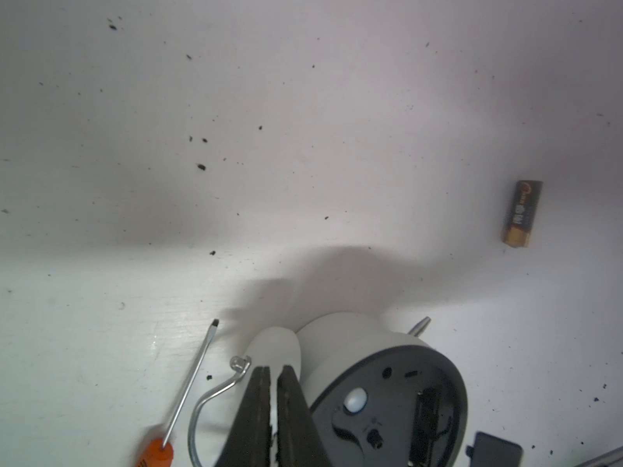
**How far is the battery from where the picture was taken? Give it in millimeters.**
The depth is 204mm.

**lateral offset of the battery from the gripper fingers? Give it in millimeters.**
192mm to the right, roughly.

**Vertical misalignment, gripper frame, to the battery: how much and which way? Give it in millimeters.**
Roughly 6mm up.

